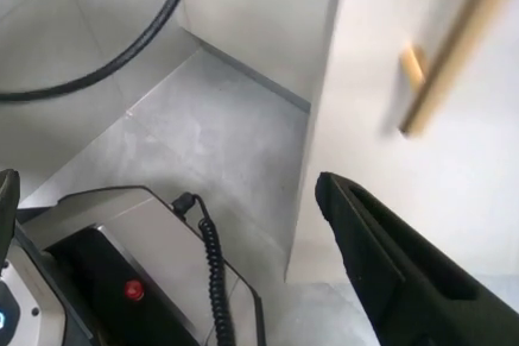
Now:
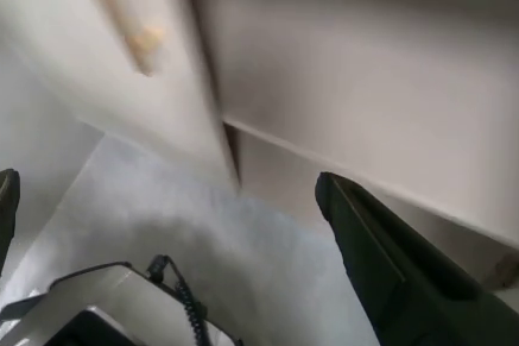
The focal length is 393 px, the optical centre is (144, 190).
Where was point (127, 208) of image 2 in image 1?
[201, 124]
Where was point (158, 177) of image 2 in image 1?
[244, 99]
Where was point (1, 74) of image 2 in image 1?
out of view
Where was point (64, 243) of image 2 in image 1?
[124, 148]
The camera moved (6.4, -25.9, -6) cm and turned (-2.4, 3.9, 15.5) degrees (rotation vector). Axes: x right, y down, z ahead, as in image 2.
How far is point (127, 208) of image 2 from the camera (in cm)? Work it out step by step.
Same point in image 1: (201, 124)
Lens distortion: small
Without the rotation = (201, 124) rotated by (2.4, -3.9, -15.5) degrees = (153, 98)
Shift in y = 98 - 208 = -110 px
Pixels from centre = 98 - 190 = -92 px
Depth = (focal length * move down - pixels from centre * move ahead) / shift = (393 * (-25.9) - (-92) * (-6)) / (-110) = (-10178.7 - 552) / (-110) = -10730.7 / (-110) = 97.6 cm
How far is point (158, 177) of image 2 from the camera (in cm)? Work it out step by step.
Same point in image 1: (244, 99)
Lens distortion: small
Without the rotation = (244, 99) rotated by (2.4, -3.9, -15.5) degrees = (187, 63)
Shift in y = 63 - 177 = -114 px
Pixels from centre = 63 - 190 = -127 px
Depth = (focal length * move down - pixels from centre * move ahead) / shift = (393 * (-25.9) - (-127) * (-6)) / (-114) = (-10178.7 - 762) / (-114) = -10940.7 / (-114) = 96.0 cm
